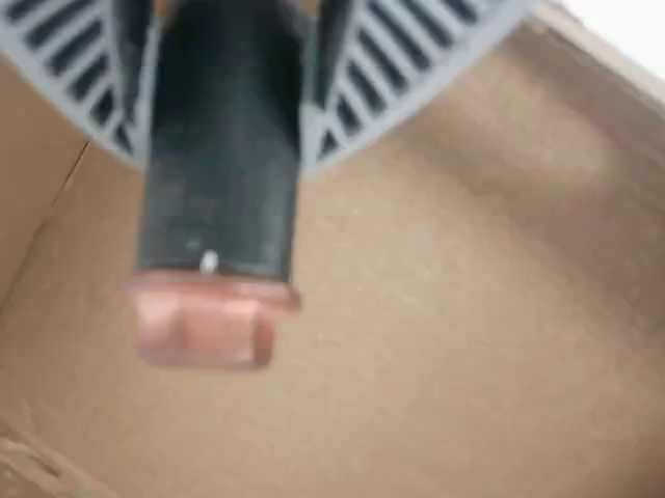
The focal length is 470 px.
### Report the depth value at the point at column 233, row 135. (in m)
The depth is 0.101 m.

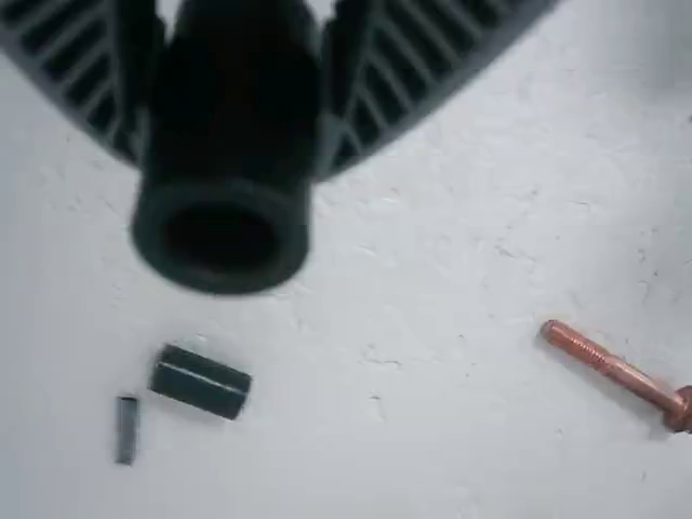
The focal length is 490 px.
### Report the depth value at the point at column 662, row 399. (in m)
The depth is 0.276 m.

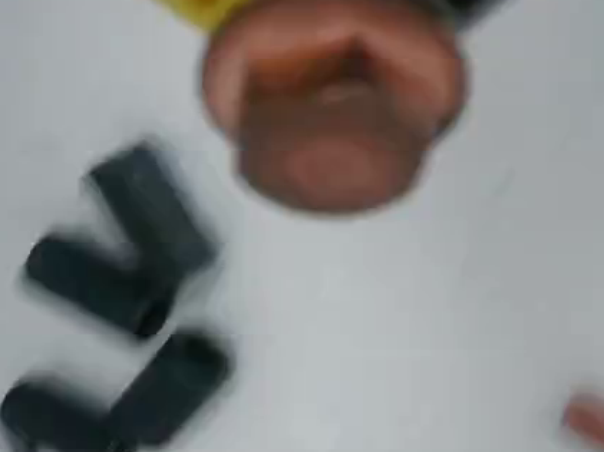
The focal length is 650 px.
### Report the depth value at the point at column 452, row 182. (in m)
The depth is 0.299 m.

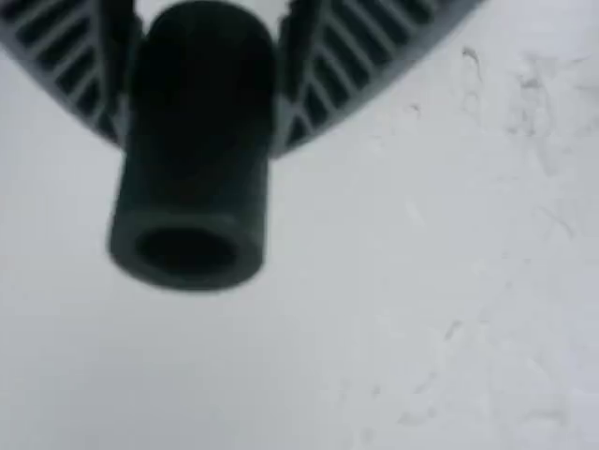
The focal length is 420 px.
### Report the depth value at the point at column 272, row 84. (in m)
The depth is 0.070 m.

